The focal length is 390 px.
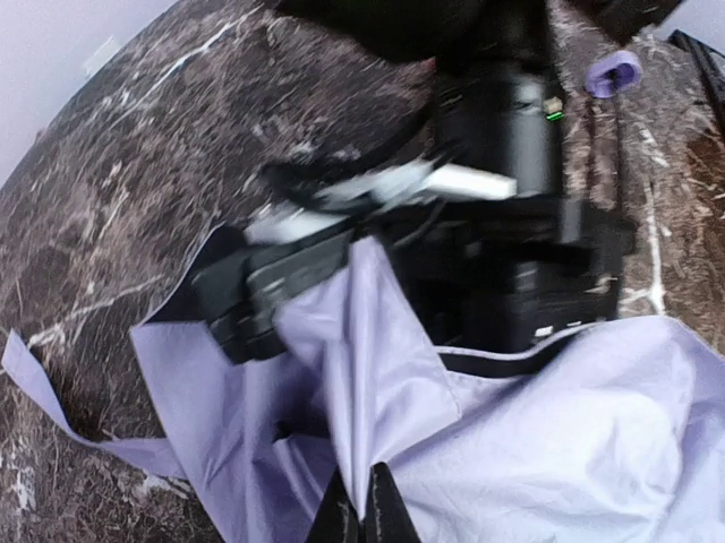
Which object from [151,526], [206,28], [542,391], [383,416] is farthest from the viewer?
[206,28]

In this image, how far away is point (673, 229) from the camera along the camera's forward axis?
0.728 ft

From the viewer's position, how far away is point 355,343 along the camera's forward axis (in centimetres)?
9.2

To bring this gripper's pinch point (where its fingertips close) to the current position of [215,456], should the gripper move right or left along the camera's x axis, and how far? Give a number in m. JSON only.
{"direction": "left", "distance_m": 0.071}

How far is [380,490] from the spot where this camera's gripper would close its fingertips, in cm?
1.8

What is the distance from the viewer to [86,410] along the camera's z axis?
19.5 cm

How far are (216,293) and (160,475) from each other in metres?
0.162

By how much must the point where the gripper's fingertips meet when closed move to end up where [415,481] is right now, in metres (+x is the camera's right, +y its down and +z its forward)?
(0.015, 0.005, 0.006)

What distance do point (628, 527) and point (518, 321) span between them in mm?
105

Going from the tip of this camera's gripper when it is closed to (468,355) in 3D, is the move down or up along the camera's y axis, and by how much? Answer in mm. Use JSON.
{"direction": "up", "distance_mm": 28}

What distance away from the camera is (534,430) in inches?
4.22

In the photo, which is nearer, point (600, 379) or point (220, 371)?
point (600, 379)

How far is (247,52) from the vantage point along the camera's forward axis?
33.1 cm

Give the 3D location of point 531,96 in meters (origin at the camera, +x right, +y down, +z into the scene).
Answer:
(0.063, -0.063, 0.118)

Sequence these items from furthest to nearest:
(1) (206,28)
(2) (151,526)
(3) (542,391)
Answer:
(1) (206,28) > (2) (151,526) > (3) (542,391)

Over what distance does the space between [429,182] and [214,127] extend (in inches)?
9.32

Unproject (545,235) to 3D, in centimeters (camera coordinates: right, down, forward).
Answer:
(5.2, -1.0, 9.7)

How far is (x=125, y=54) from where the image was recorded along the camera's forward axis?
1.202ft

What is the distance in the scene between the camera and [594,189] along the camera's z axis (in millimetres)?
240

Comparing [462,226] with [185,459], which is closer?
[462,226]

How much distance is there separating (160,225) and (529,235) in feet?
0.777

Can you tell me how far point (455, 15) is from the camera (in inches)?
4.03

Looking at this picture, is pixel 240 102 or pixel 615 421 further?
pixel 240 102

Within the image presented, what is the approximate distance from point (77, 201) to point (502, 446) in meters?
0.341

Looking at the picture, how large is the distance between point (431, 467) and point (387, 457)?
0.021m

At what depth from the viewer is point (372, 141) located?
26.6 centimetres

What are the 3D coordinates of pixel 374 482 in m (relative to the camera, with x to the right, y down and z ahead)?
(0.005, 0.047, 0.079)
